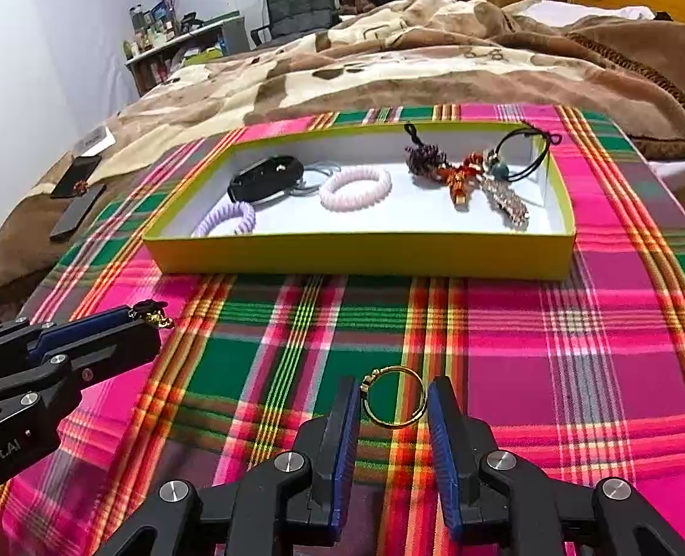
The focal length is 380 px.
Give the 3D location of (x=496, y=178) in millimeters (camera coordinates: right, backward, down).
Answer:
(113, -263, -76)

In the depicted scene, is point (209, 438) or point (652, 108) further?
point (652, 108)

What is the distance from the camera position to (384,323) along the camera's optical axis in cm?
19.3

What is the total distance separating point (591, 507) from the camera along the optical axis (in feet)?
0.175

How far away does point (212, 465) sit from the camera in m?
0.154

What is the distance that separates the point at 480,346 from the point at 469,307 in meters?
0.025

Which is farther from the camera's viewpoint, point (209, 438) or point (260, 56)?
point (260, 56)

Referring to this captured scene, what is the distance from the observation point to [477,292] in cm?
19.3

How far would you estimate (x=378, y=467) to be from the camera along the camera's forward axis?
5.50 inches

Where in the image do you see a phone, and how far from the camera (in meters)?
(78,206), 0.614 meters

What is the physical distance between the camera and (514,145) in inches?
10.80

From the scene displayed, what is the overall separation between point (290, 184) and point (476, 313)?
0.191 metres

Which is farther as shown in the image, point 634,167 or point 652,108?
point 652,108

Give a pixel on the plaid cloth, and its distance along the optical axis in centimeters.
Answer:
[610,348], 14.8 centimeters

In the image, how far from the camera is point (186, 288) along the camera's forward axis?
0.822 feet

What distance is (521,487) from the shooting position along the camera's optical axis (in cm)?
5.9

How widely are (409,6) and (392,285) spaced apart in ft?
4.670

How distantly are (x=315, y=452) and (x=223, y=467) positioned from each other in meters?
0.093

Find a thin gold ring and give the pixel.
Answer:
[394, 396]

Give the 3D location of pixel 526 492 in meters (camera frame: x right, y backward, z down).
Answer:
(0.034, -0.058, 0.041)
